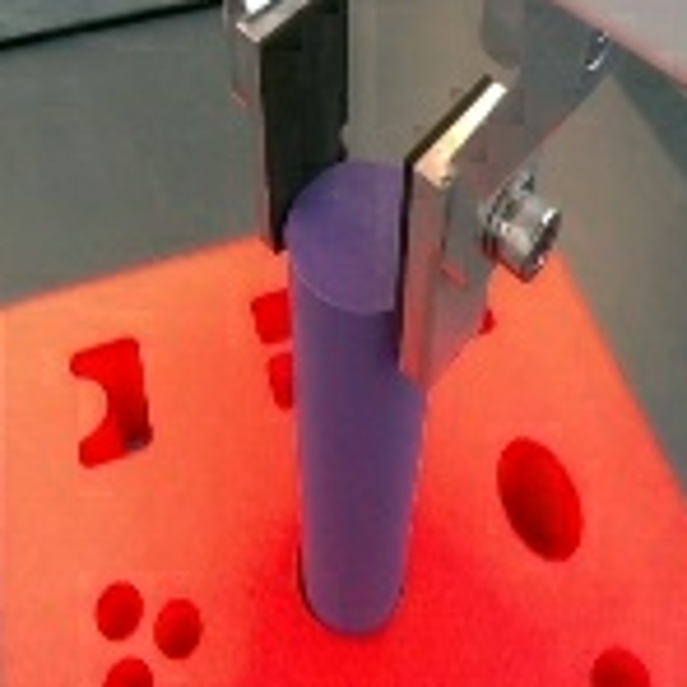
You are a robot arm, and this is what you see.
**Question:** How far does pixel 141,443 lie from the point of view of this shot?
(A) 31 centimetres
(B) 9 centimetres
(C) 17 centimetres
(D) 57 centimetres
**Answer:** (A) 31 centimetres

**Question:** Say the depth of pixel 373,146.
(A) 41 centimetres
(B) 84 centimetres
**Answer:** (A) 41 centimetres

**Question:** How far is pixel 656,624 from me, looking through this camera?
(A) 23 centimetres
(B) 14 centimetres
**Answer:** (A) 23 centimetres

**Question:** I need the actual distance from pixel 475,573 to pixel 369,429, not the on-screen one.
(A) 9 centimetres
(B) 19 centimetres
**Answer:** (A) 9 centimetres

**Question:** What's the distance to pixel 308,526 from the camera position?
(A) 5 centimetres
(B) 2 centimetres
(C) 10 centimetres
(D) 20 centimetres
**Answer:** (D) 20 centimetres

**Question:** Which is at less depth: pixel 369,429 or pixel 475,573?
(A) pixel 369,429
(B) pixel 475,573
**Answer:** (A) pixel 369,429

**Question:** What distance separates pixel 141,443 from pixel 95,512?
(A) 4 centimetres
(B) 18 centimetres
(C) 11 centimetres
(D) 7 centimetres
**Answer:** (D) 7 centimetres

